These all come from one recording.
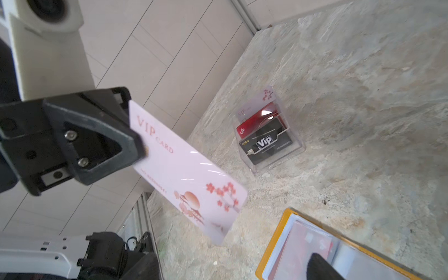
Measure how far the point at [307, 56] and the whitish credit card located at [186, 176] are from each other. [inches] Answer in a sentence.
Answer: That's roughly 17.3 in.
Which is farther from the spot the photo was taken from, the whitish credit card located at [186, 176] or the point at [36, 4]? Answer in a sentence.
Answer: That would be the point at [36, 4].
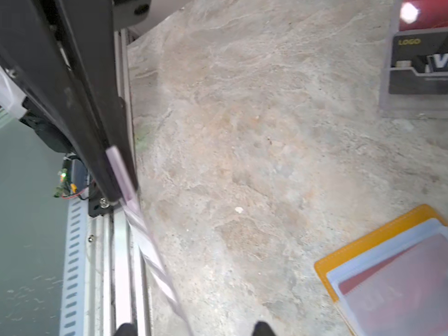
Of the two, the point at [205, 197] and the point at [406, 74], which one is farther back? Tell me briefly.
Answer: The point at [205, 197], by depth.
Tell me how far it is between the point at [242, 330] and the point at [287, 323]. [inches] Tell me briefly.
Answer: 1.7 in
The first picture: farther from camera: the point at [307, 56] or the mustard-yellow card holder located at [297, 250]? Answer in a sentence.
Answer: The point at [307, 56] is further away.
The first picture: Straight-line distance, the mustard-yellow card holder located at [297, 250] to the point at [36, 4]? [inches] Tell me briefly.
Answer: Just about 12.7 in.
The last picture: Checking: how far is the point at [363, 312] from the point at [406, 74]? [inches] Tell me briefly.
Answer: About 8.0 in, straight-line.
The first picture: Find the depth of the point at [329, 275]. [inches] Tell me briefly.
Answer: Estimated at 2.7 in.
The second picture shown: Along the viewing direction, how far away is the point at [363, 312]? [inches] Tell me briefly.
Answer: Close to 10.2 in.
